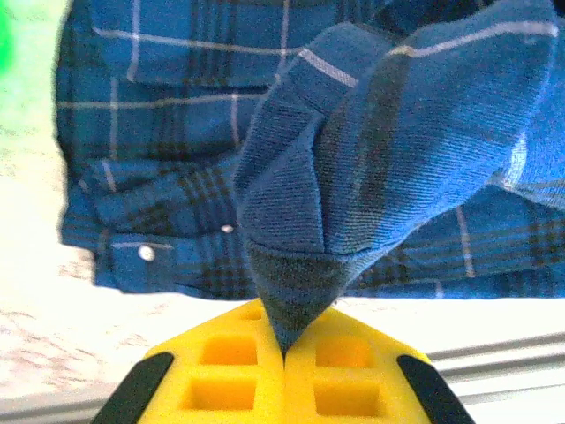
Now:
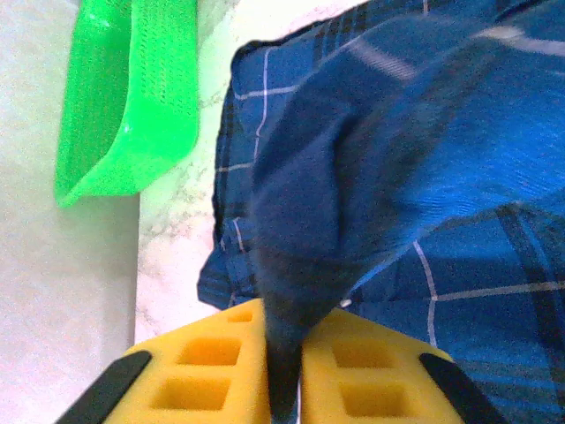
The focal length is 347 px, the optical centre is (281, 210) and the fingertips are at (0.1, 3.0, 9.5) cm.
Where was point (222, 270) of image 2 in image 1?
[90, 212]
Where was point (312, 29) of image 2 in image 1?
out of view
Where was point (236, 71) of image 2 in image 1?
[93, 2]
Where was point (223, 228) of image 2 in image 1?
[83, 169]
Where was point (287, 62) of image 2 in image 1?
[160, 10]
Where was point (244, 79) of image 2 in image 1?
[107, 14]
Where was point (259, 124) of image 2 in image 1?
[129, 67]
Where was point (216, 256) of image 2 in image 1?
[77, 197]
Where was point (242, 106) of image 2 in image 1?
[105, 43]
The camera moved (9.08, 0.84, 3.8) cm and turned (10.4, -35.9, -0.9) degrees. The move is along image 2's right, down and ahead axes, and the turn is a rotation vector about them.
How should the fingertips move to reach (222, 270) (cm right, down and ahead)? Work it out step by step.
In image 1: (90, 212)
Lens distortion: small
Without the rotation = (90, 212) rotated by (-10.4, 35.9, 0.9) degrees = (323, 273)
Parallax in x = 323 - 222 = 101 px
Pixels from centre = 323 - 281 = 42 px
Depth = (focal length · move right - pixels from centre · move ahead) / parallax = (347 · 9.08 - 42 · 3.8) / 101 = (3150.76 - 159.6) / 101 = 2991.16 / 101 = 29.6 cm
Right of the camera = (x - centre x) · depth / focal length = (222 - 281) · 29.6 / 347 = -5.0 cm
Down from the camera = (y - centre y) · depth / focal length = (270 - 210) · 29.6 / 347 = 5.1 cm
Offset = (right, down, depth) - fingertips = (-5.0, 5.1, 29.6) - (0.1, 3.0, 9.5) = (-5.1, 2.1, 20.1) cm
Would the fingertips close on that exact spot? no
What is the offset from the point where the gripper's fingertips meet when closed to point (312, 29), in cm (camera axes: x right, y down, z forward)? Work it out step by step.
In image 1: out of view, so can't triangulate
Depth ≈ 27.0 cm
Right of the camera = (x - centre x) · depth / focal length = (312 - 281) · 27.0 / 347 = 2.4 cm
Down from the camera = (y - centre y) · depth / focal length = (29 - 210) · 27.0 / 347 = -14.1 cm
Offset = (right, down, depth) - fingertips = (2.4, -14.1, 27.0) - (0.1, 3.0, 9.5) = (2.3, -17.1, 17.5) cm
Would the fingertips close on that exact spot? no
